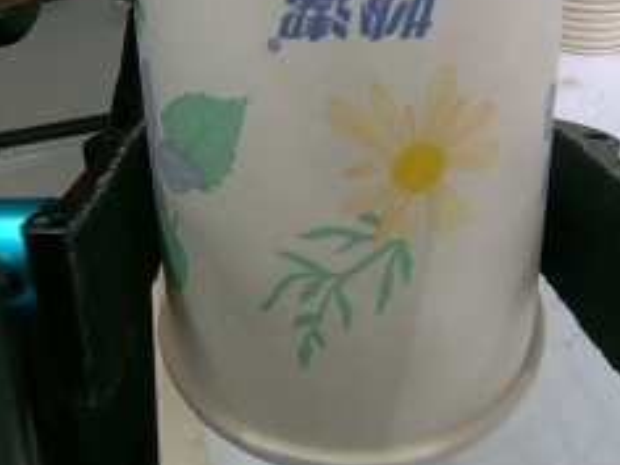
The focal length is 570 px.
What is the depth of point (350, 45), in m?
0.07
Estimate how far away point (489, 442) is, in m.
0.17
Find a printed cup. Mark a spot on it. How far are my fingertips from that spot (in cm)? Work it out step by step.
Where the fingertips would meet: pixel (344, 221), depth ≈ 11.2 cm
Printed cup: pixel (350, 1), depth ≈ 6.6 cm
Forward = object depth − fingertip depth = 6.6 − 11.2 = -4.6 cm
Right of the fingertips ≈ -0.3 cm
Down from the fingertips ≈ -2.8 cm
Total distance = √(forward² + right² + down²) = √((-4.6)² + (-0.3)² + (-2.8)²) = 5.4 cm
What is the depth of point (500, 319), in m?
0.09
